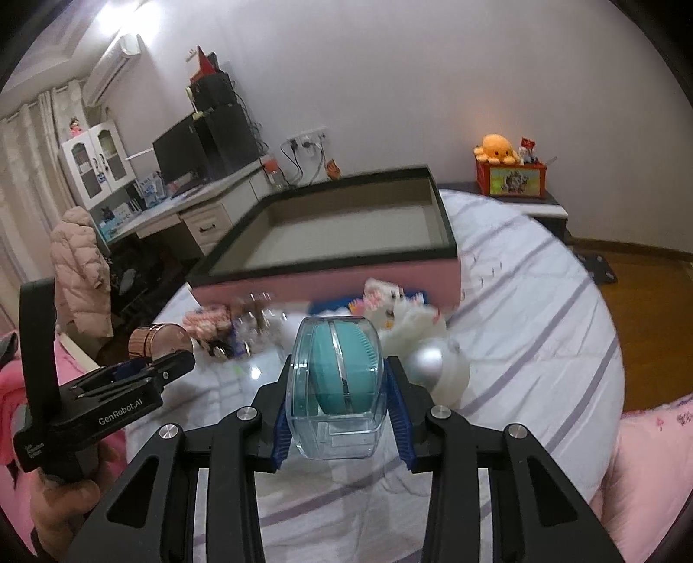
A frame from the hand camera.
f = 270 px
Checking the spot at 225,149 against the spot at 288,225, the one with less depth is the spot at 288,225.
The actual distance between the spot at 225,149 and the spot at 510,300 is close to 137.1 centimetres.
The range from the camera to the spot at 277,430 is 7.1 centimetres.
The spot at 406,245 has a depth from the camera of 29.8 centimetres.
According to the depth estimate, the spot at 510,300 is 20.1 centimetres from the camera.
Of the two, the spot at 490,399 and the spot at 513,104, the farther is the spot at 513,104.
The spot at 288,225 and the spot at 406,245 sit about 22.0 centimetres from each other.
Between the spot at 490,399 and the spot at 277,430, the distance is 14.1 centimetres.
